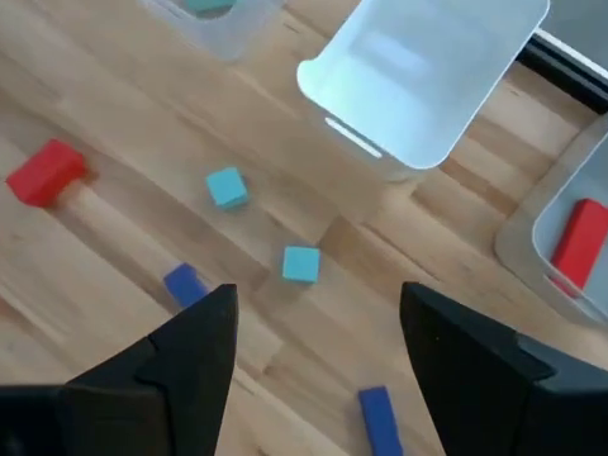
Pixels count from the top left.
### Which side edge of the frame is the red block at (53, 166) closest to: left or right?
Left.

### In a per-half count of items, which half's total, right or left, does the red block at (53, 166) add to?
Left.

